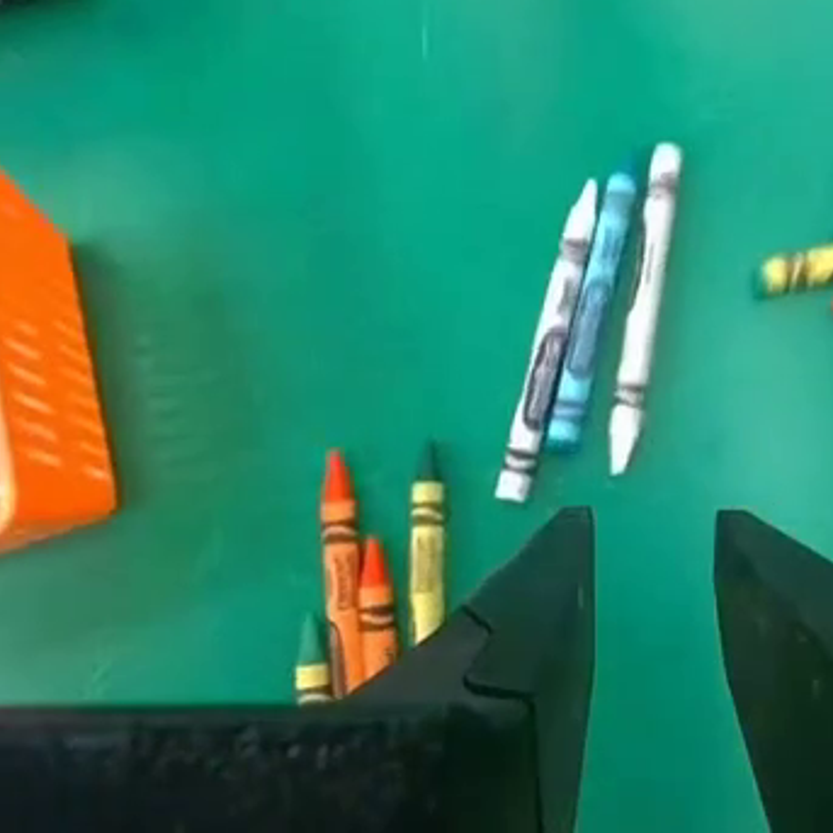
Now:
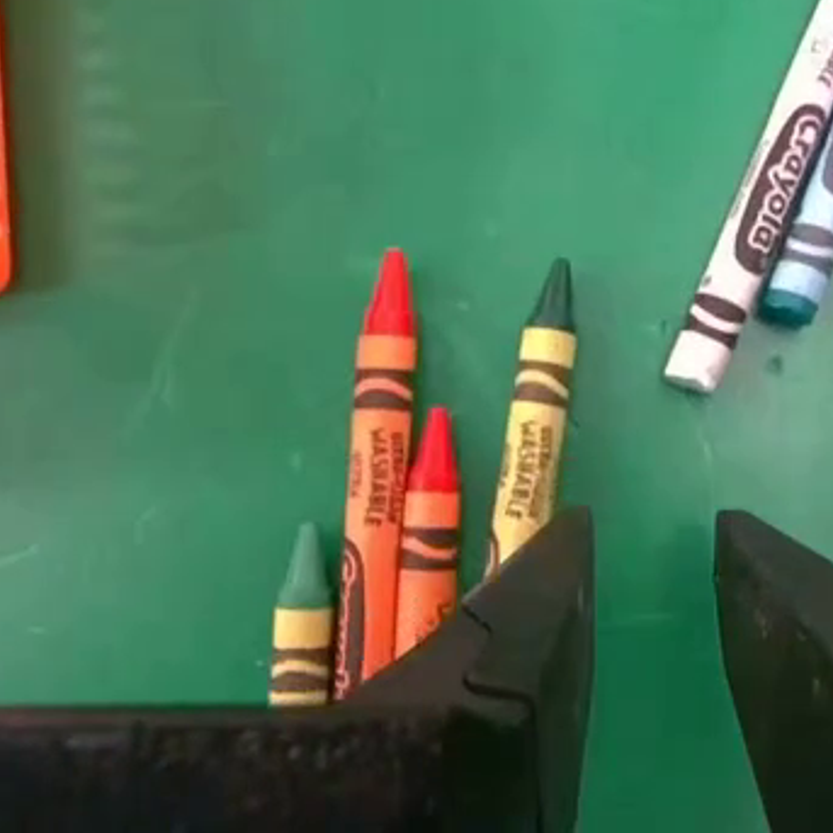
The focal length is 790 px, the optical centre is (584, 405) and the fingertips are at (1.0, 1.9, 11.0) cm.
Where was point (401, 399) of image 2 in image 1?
[349, 536]
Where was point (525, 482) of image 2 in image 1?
[423, 572]
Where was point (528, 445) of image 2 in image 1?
[423, 550]
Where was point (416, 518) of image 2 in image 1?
[366, 602]
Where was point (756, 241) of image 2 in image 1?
[534, 413]
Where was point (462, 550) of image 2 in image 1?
[396, 616]
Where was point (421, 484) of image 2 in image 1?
[366, 582]
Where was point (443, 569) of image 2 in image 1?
[387, 628]
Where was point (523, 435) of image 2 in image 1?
[419, 545]
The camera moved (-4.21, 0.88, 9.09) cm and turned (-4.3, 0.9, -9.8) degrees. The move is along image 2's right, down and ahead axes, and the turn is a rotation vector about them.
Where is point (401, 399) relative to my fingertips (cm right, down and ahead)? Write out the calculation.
In image 1: (349, 536)
Lens distortion: small
Corrected for the turn = (349, 536) rotated by (4.3, -0.9, 9.8) degrees = (324, 434)
Disparity in x = 324 - 401 = -77 px
Pixels from centre = 324 - 584 = -260 px
Depth = (focal length * move right - pixels from centre * move ahead) / disparity = (790 * (-4.21) - (-260) * 9.09) / (-77) = (-3325.9 - (-2363.4)) / (-77) = -962.5 / (-77) = 12.5 cm
Right of the camera = (x - centre x) * depth / focal length = (401 - 584) * 12.5 / 790 = -2.9 cm
Down from the camera = (y - centre y) * depth / focal length = (399 - 405) * 12.5 / 790 = -0.1 cm
Offset = (right, down, depth) - fingertips = (-2.9, -0.1, 12.5) - (1.0, 1.9, 11.0) = (-3.9, -2.0, 1.5) cm
Between the fingers? no
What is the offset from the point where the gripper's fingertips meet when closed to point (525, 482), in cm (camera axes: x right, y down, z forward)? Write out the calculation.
In image 1: (423, 572)
Lens distortion: small
Corrected for the turn = (423, 572) rotated by (4.3, -0.9, 9.8) degrees = (391, 481)
Disparity in x = 391 - 525 = -134 px
Pixels from centre = 391 - 584 = -193 px
Depth = (focal length * move right - pixels from centre * move ahead) / disparity = (790 * (-4.21) - (-193) * 9.09) / (-134) = (-3325.9 - (-1754.37)) / (-134) = -1571.53 / (-134) = 11.7 cm
Right of the camera = (x - centre x) * depth / focal length = (525 - 584) * 11.7 / 790 = -0.9 cm
Down from the camera = (y - centre y) * depth / focal length = (482 - 405) * 11.7 / 790 = 1.1 cm
Offset = (right, down, depth) - fingertips = (-0.9, 1.1, 11.7) - (1.0, 1.9, 11.0) = (-1.9, -0.8, 0.7) cm
Between the fingers? maybe
